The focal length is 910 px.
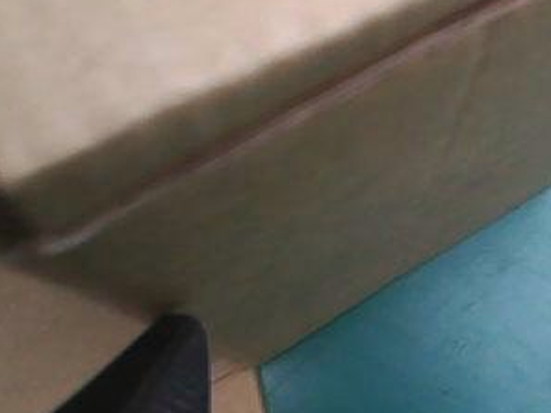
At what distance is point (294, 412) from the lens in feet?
0.813

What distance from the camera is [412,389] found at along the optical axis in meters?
0.246

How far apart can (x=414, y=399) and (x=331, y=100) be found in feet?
0.584

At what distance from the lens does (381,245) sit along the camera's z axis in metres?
0.177

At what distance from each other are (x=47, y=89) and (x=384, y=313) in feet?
0.618

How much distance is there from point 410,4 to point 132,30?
22 mm

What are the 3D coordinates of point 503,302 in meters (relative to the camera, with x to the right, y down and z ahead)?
(0.062, 0.026, 0.246)

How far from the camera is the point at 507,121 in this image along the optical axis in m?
0.130

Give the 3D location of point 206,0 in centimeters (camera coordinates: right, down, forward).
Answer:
(-0.5, -1.6, 7.2)

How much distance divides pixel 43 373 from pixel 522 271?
0.130 metres

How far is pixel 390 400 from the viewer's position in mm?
246

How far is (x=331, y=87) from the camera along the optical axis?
81mm

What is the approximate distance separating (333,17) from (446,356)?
18.7 centimetres

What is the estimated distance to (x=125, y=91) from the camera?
0.071 m

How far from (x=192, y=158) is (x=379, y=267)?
0.424 feet

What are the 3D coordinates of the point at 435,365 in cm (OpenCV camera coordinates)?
(4.3, 4.3, 24.6)

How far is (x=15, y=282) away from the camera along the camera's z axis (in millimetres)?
258

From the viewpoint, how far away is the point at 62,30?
7.1 cm
